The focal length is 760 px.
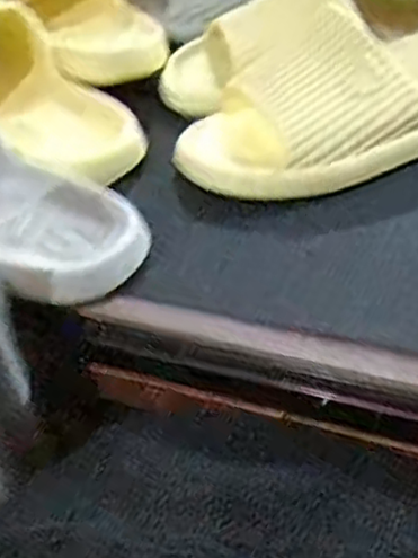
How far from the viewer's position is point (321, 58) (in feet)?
1.60

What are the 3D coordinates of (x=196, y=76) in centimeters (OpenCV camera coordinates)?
(-0.7, -14.2, 57.9)

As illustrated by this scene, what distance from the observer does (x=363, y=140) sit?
1.545 feet

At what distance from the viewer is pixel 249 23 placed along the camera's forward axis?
563mm

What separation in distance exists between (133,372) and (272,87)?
20.1cm

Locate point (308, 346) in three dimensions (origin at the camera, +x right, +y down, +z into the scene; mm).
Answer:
(52, 36, 392)

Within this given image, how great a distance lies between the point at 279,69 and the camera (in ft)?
1.66

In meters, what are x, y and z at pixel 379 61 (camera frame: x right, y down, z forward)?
(0.103, -0.127, 0.474)

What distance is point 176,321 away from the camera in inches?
16.74

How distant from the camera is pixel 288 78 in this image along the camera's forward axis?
498 millimetres

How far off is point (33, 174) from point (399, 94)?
22.9 cm

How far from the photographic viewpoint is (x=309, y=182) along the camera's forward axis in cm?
47.7

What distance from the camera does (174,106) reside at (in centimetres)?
57.4

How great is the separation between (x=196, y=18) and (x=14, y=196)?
266mm

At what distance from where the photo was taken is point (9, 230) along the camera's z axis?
48.9 cm
